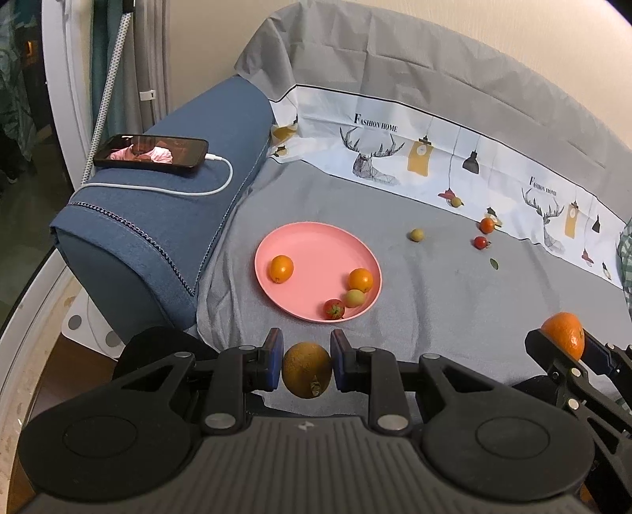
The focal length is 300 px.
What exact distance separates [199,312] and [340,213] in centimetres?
35.1

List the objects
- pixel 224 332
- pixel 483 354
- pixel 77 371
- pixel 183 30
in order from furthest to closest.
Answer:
pixel 183 30, pixel 77 371, pixel 483 354, pixel 224 332

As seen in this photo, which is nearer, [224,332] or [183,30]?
[224,332]

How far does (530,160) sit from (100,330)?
4.800 feet

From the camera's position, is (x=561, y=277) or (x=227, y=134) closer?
(x=227, y=134)

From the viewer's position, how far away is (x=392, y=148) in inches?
29.43

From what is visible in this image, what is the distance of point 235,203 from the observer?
1.679 ft

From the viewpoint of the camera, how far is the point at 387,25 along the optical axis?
0.566 metres

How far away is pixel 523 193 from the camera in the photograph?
2.408 ft

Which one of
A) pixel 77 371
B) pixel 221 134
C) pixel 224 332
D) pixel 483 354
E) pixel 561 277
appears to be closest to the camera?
pixel 224 332

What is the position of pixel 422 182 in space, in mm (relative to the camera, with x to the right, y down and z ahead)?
(306, -221, 729)

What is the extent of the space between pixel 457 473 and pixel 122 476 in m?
0.063

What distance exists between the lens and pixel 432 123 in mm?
698

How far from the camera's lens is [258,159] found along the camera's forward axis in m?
0.627

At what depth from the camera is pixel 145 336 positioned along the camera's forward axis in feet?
0.974

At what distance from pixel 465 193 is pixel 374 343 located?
57.3 centimetres

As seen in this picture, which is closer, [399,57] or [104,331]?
[399,57]

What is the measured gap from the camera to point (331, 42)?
60.9cm

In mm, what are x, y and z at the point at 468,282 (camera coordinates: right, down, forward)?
(315, 34, 518)

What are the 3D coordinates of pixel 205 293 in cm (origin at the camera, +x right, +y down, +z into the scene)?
(-14.0, 3.9, 38.0)

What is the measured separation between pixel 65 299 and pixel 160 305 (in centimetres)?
86.5

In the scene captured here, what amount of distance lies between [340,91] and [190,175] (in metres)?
0.532

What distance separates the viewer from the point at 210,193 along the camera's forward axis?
0.345 m
